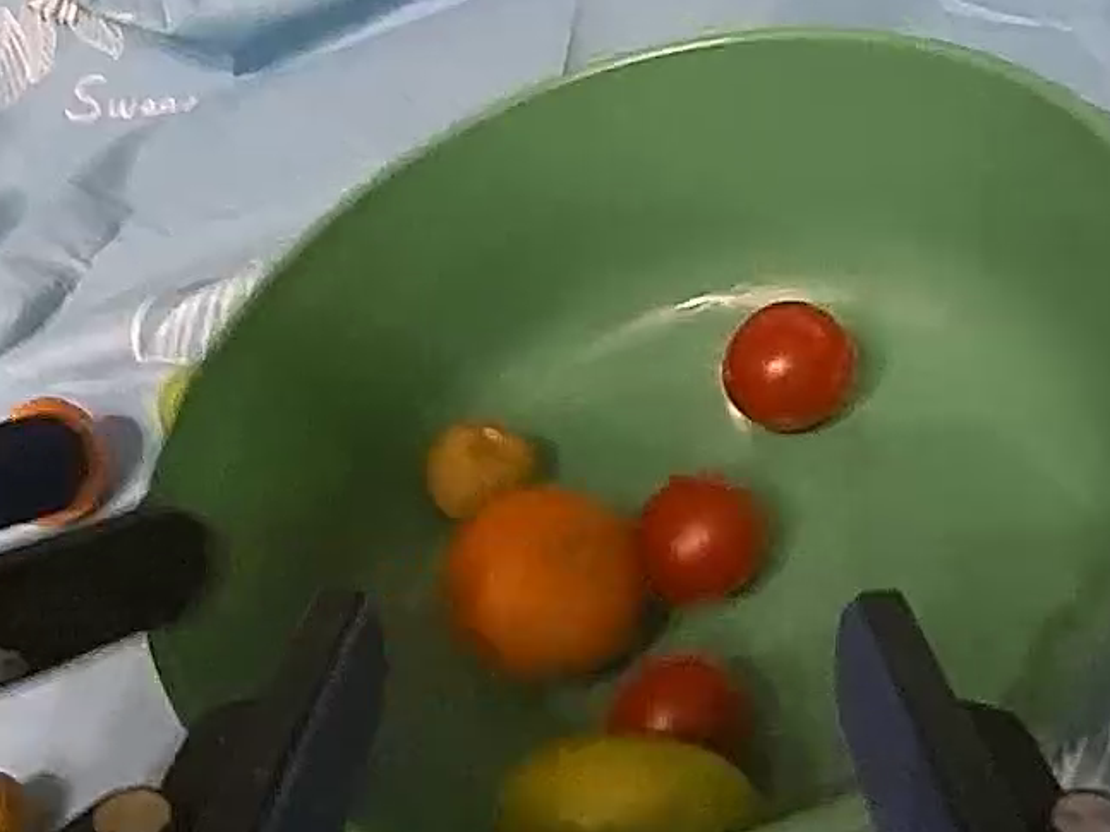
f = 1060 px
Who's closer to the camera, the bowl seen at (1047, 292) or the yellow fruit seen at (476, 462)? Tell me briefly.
I'd say the bowl.

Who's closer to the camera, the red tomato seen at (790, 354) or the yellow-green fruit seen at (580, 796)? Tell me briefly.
I'd say the yellow-green fruit.

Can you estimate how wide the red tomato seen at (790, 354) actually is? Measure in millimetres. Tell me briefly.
Something like 31 mm.

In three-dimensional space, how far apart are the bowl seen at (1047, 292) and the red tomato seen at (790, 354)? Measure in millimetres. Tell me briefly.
My estimate is 62 mm.

